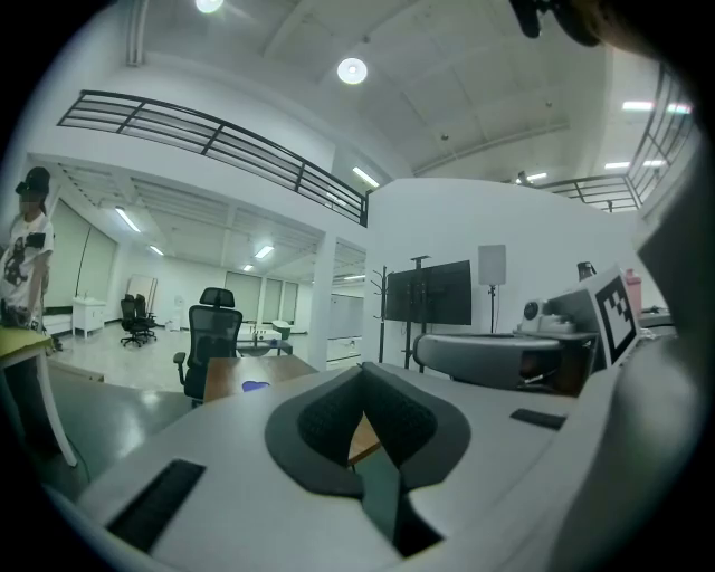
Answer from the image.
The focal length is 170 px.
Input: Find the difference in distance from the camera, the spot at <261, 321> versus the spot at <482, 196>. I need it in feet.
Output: 14.2 feet
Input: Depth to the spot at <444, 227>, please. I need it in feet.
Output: 7.1 feet
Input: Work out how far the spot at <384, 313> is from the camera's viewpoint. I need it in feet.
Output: 7.7 feet
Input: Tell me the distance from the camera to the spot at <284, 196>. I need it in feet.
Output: 6.9 feet
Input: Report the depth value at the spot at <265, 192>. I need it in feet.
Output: 6.3 feet
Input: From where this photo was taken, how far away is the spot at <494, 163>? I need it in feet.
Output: 11.7 feet
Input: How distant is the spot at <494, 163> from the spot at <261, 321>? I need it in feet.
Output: 32.0 feet
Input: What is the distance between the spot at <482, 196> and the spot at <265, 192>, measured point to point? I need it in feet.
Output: 9.5 feet
